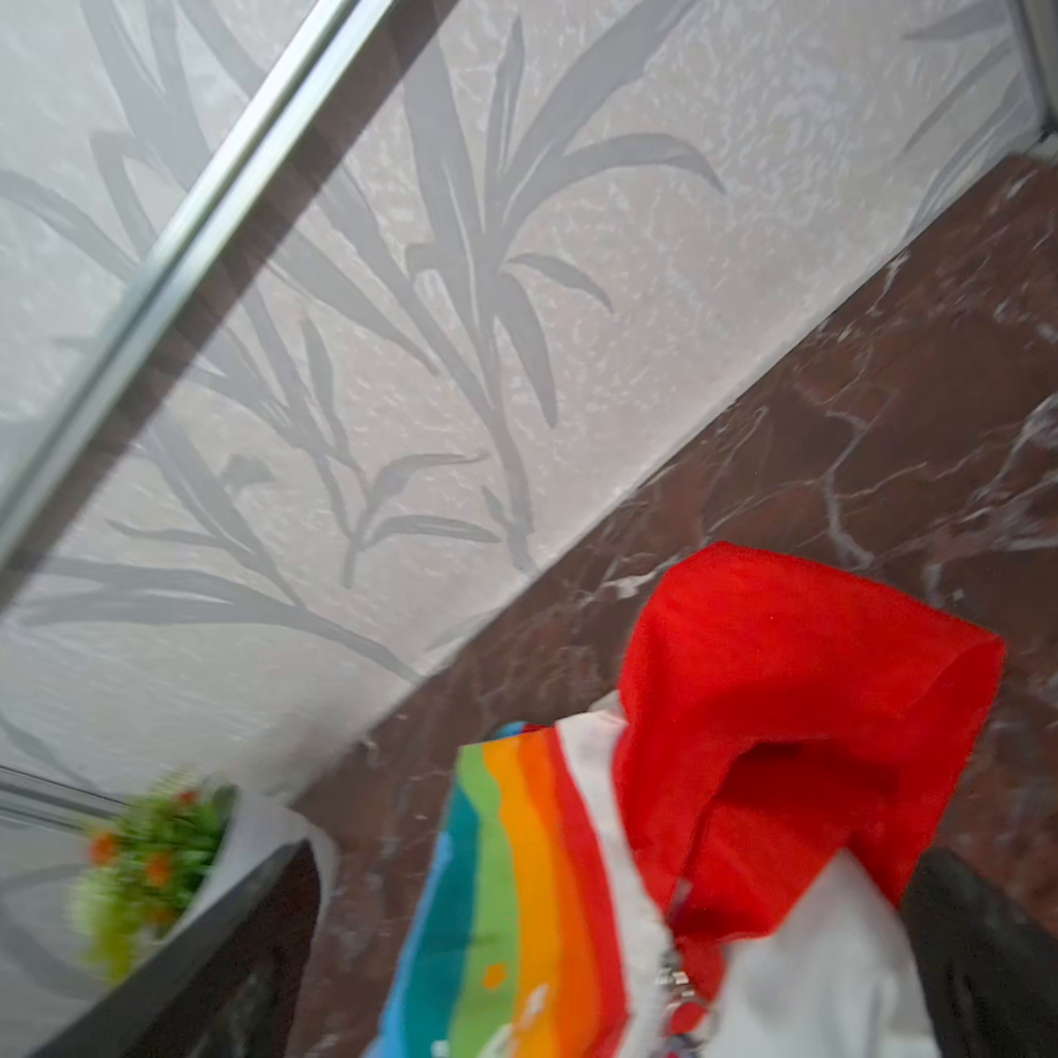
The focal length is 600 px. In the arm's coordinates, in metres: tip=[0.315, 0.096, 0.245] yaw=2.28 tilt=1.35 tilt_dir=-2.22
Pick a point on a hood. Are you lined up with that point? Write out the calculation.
Hood: at (795, 697)
Where the gripper would land if lowered vertically: (1042, 1046)
Error right in the picture ≈ -0.041 m
Error up in the picture ≈ 0.134 m
Picture right, in the arm's axes = (cos(yaw), sin(yaw)) = (cos(2.28), sin(2.28)) = (-0.651, 0.759)
Picture up, in the arm's axes = (-sin(yaw), cos(yaw)) = (-0.759, -0.651)
Move = error right · picture right + error up · picture up = -0.041 · (-0.651, 0.759) + 0.134 · (-0.759, -0.651) = (-0.075, -0.118) m
New position = tip + move = (0.315, 0.096) + (-0.075, -0.118) = (0.240, -0.022) m
Distance to move = √((-0.075)² + (-0.118)²) = 0.140 m
Lined up (within 0.02 m)? 0.140 ≥ 0.02, so no
